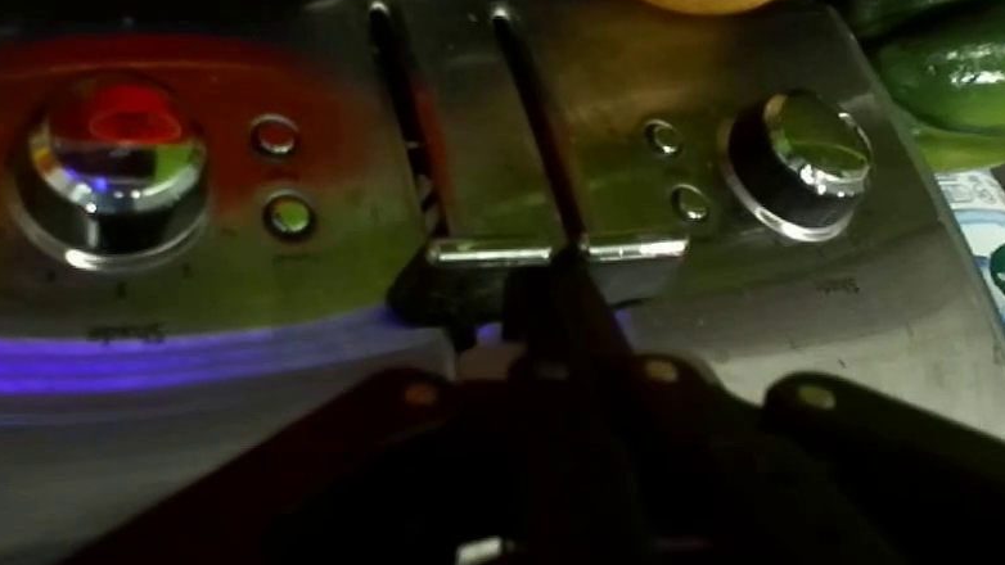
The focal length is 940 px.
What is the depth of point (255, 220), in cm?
18.6
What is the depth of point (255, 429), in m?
0.167
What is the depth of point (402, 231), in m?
0.195
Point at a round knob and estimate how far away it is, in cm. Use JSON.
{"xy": [798, 148], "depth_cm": 22.2}
